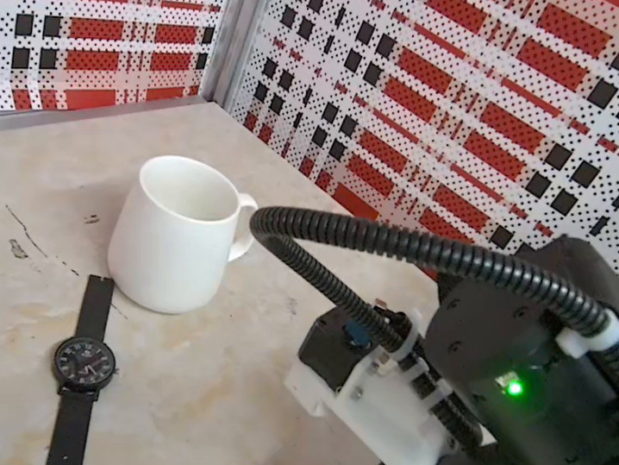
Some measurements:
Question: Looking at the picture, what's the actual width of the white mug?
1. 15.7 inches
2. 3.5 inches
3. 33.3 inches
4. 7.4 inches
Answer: 2. 3.5 inches

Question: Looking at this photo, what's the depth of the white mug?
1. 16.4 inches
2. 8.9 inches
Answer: 1. 16.4 inches

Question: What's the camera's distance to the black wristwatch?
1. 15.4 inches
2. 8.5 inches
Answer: 1. 15.4 inches

